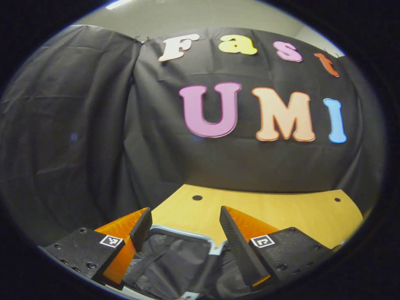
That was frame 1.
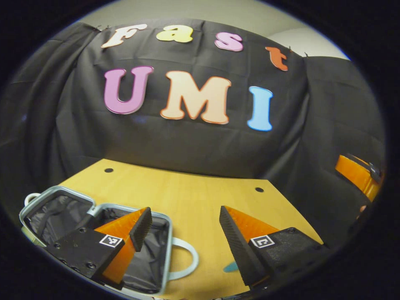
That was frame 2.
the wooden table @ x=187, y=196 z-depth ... 51 cm.
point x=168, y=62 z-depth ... 54 cm.
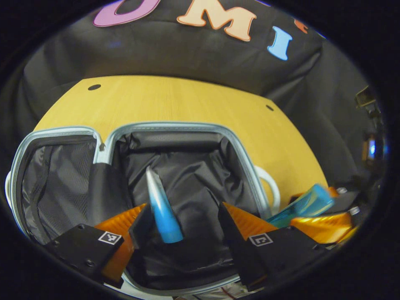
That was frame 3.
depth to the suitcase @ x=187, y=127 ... 22 cm.
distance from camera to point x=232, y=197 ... 22 cm.
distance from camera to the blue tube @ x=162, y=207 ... 15 cm.
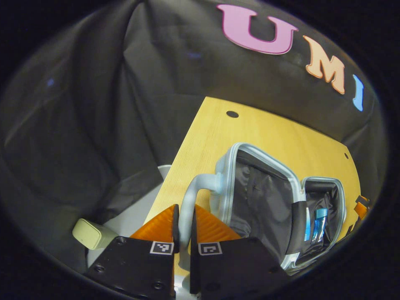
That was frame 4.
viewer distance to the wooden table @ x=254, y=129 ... 47 cm.
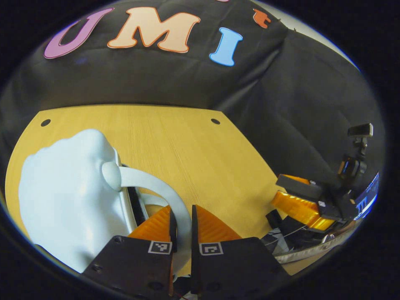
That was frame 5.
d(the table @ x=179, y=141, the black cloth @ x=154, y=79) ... 34 cm.
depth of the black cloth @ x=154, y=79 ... 48 cm.
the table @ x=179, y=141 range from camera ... 48 cm.
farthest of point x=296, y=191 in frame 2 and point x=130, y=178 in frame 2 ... Point x=296, y=191 in frame 2.
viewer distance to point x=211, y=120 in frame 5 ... 70 cm.
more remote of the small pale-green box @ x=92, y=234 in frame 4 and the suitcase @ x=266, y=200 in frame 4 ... The small pale-green box.
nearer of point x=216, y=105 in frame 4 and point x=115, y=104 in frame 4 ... Point x=115, y=104 in frame 4.
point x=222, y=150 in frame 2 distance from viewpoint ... 72 cm.
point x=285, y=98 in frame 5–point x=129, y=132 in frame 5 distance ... 94 cm.
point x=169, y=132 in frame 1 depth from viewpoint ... 72 cm.
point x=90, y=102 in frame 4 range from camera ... 33 cm.
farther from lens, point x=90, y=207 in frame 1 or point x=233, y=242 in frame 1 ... Point x=90, y=207 in frame 1.
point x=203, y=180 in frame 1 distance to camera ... 74 cm.
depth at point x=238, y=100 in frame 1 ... 58 cm.
